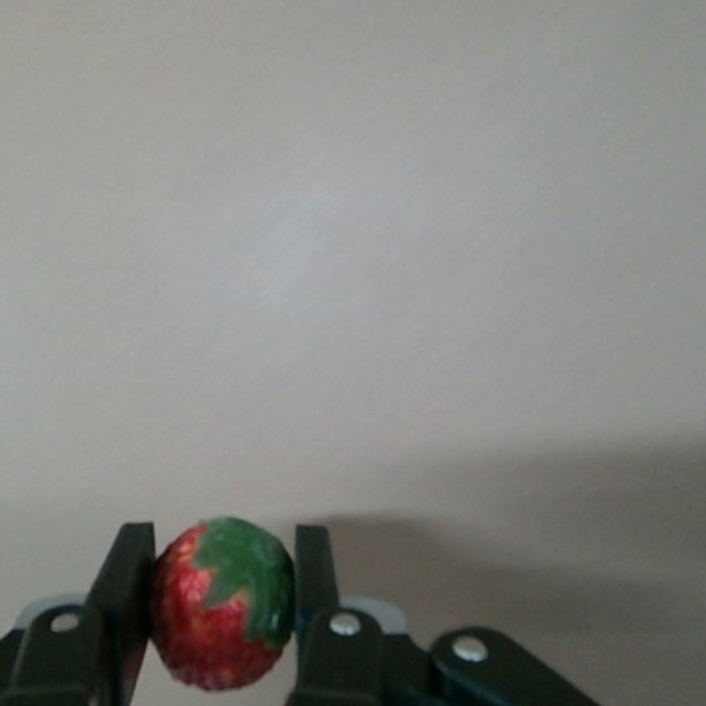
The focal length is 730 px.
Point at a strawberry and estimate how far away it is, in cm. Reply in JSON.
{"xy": [223, 591], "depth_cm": 13.3}
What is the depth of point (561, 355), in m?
0.189
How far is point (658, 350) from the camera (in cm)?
18.2
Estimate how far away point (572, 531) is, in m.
0.186
